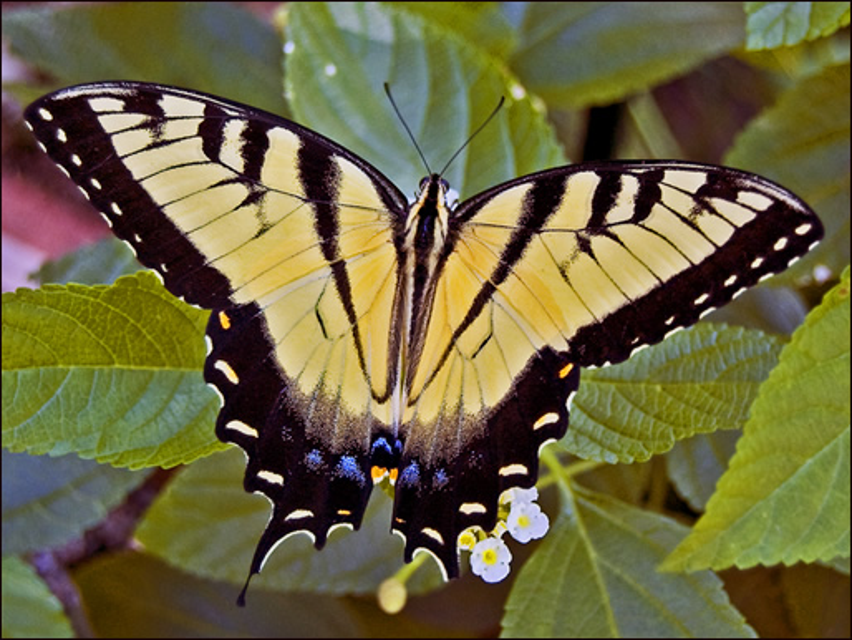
- What's the camera's distance to the butterfly at [403, 294]?
- Roughly 18.3 cm.
- Estimate the actual length of the butterfly at [403, 294].
- Roughly 9.4 cm.
